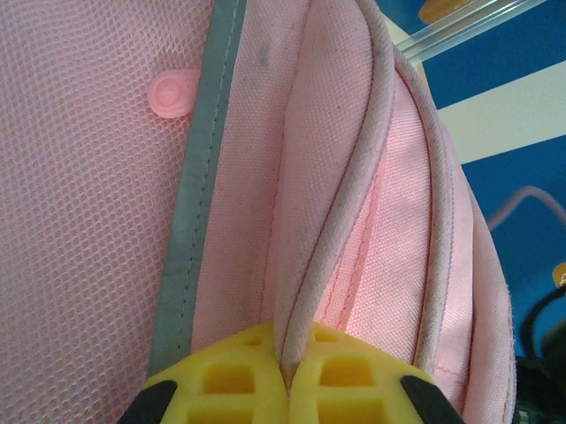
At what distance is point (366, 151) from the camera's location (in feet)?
0.264

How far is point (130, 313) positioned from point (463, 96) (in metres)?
0.676

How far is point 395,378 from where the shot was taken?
63 millimetres

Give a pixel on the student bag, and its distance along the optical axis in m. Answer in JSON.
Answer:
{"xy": [336, 221], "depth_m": 0.077}

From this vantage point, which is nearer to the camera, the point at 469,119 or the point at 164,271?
the point at 164,271

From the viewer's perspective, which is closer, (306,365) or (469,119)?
(306,365)

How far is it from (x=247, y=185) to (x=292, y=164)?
0.059 feet

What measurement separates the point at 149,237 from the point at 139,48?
57 mm

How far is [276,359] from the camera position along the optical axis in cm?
7.1

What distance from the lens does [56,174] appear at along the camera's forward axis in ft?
0.307

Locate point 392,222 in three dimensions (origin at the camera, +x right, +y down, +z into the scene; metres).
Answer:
(0.032, 0.003, 0.102)

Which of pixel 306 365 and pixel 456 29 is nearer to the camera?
pixel 306 365

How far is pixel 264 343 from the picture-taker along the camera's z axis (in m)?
0.078

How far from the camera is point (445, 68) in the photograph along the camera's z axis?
62.6 cm

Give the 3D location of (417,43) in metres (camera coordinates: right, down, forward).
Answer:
(0.243, -0.304, 0.624)

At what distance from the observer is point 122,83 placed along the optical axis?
0.335 ft

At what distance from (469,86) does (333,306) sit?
0.651 metres

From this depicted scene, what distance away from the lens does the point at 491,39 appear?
1.902ft
